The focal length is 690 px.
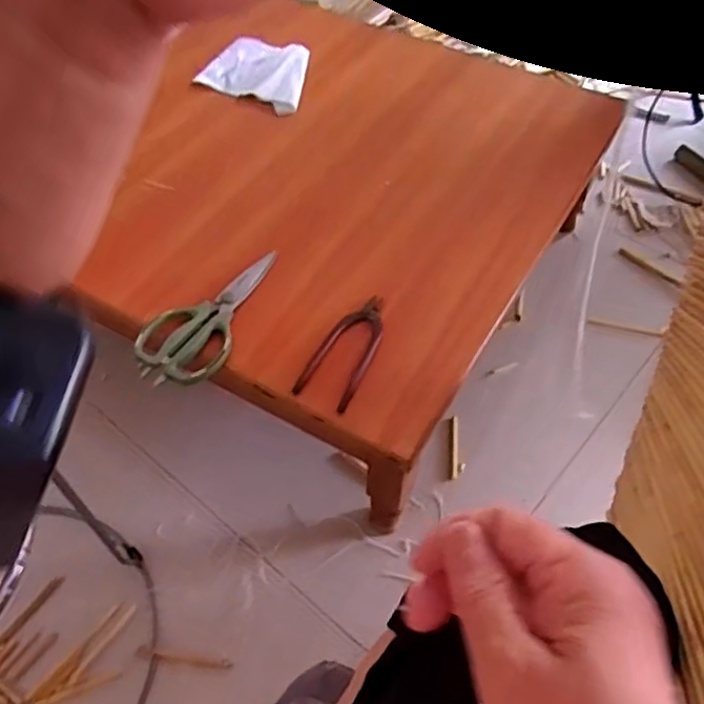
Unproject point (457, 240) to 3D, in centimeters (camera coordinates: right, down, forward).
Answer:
(12.7, -13.5, 82.9)

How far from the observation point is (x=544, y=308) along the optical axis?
1.062m

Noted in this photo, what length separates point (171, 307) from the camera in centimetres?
75.3

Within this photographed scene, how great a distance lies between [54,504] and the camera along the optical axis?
775 millimetres

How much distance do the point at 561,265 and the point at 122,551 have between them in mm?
779

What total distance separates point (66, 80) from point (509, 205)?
2.654ft

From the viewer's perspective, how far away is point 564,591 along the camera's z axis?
0.712ft

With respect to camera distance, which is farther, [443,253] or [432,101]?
[432,101]

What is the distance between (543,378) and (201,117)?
2.009 ft

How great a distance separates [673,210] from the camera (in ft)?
3.794

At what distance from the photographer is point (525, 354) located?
1.005 metres

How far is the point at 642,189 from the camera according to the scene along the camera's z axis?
47.43 inches

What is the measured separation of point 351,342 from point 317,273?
11.5cm

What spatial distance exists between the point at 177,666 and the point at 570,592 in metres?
0.638

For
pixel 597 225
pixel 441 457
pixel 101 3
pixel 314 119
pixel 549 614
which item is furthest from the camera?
pixel 597 225

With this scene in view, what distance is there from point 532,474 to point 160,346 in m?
0.492

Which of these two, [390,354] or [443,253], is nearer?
[390,354]

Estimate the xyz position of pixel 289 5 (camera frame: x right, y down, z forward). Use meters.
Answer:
(-0.102, -0.567, 1.123)

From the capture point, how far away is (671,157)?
125.1 centimetres

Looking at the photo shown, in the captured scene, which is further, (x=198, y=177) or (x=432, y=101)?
(x=432, y=101)

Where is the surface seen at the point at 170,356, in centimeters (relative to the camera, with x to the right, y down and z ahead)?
(-18.3, 0.5, 69.2)

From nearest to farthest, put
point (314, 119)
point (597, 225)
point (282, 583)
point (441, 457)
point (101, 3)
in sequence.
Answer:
1. point (101, 3)
2. point (282, 583)
3. point (441, 457)
4. point (314, 119)
5. point (597, 225)

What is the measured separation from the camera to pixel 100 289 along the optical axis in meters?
0.753
